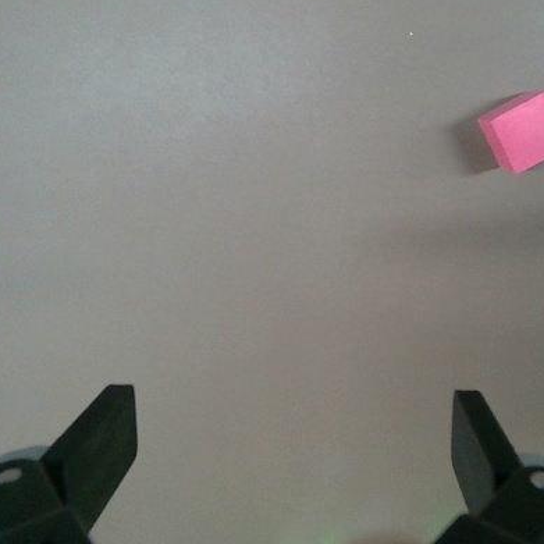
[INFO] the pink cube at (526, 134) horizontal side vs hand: right
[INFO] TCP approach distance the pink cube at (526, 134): 36 cm
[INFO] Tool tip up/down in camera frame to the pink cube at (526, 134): up
